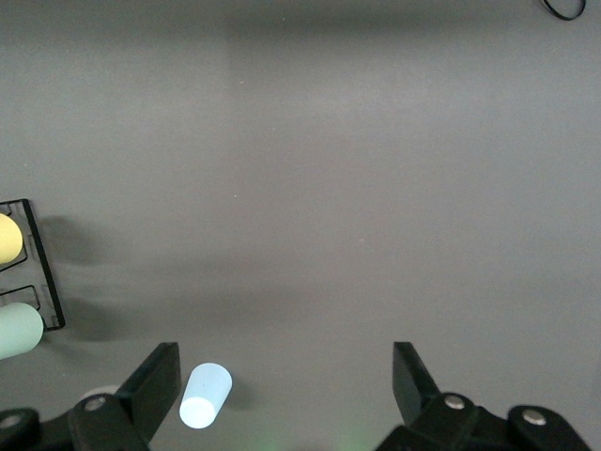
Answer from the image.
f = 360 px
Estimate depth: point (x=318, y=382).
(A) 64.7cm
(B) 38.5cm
(A) 64.7cm
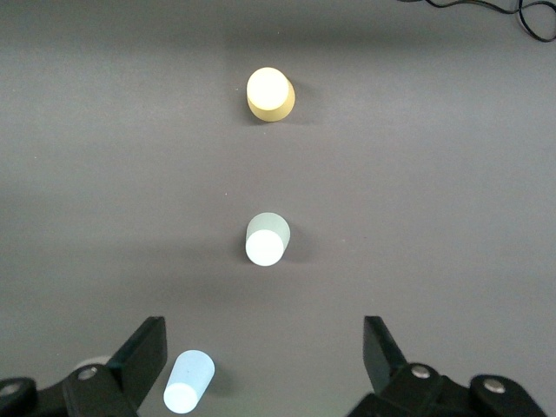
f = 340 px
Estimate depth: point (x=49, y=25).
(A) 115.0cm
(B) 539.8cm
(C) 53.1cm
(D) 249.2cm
(C) 53.1cm
